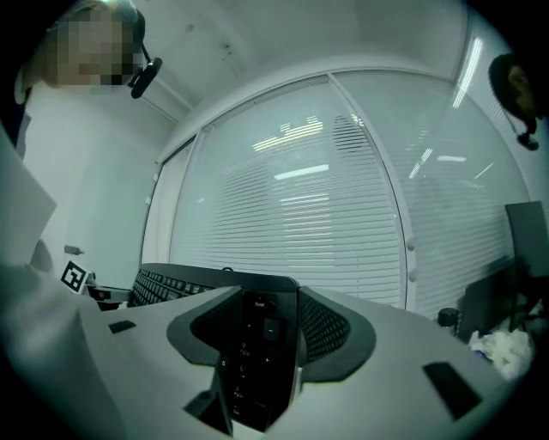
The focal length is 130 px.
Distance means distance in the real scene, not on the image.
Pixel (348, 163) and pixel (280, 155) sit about 305 millimetres from each other.
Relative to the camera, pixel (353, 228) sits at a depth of 374 millimetres.
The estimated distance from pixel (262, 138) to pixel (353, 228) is 645 millimetres.
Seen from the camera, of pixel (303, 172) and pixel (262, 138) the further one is pixel (262, 138).
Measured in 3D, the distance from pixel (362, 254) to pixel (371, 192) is 212 millimetres.
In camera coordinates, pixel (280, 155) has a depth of 572 millimetres.
